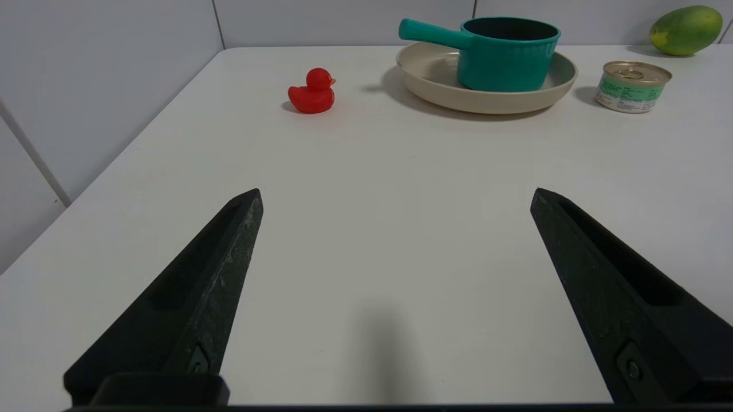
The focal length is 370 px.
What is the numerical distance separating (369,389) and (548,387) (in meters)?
0.090

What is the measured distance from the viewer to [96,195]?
0.304 meters

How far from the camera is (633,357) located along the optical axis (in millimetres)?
75

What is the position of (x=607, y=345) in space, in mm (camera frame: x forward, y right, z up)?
(84, 56, -33)

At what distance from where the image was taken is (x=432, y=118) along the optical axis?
0.395m

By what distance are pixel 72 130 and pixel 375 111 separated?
0.918ft

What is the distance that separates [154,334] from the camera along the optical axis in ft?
0.223

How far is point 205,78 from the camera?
496 millimetres

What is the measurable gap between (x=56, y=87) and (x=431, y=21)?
0.495 metres

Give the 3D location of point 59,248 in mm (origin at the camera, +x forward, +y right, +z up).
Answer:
(259, -215, -32)

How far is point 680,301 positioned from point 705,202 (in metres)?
0.302

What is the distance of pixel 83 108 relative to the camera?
0.315m

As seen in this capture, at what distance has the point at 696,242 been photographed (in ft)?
0.847

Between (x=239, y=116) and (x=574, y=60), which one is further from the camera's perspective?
(x=574, y=60)

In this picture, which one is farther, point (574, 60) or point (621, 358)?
point (574, 60)

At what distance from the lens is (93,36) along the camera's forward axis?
325 millimetres
